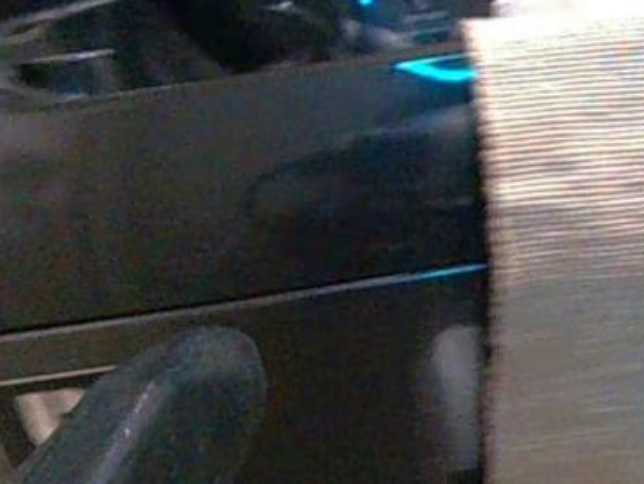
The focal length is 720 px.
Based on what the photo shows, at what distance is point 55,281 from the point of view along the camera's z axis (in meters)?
0.199

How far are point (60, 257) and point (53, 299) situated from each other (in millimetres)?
12

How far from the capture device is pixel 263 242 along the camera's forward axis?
0.189 meters

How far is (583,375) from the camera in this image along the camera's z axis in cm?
18.2

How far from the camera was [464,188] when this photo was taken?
6.86 inches

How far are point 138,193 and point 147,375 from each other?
118 mm

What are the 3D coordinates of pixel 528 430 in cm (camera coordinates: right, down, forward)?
(5.6, 5.1, 18.7)

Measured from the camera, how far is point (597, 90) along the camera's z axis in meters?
0.165

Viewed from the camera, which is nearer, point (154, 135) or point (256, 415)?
point (256, 415)

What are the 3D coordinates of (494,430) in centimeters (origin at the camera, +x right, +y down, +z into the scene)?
(4.7, 5.1, 18.7)

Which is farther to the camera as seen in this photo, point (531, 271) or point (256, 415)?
point (531, 271)

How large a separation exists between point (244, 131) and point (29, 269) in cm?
6.9

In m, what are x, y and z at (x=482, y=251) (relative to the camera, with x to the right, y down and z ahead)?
(0.041, 0.003, 0.177)

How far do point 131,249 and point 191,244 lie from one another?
0.016 m

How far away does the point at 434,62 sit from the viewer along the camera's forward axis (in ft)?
0.561

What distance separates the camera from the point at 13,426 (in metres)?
0.216

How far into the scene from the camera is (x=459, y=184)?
17.5cm

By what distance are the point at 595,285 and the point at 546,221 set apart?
22 millimetres

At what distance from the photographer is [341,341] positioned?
0.194m

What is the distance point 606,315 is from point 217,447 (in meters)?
0.124

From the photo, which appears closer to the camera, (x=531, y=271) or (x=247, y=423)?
(x=247, y=423)
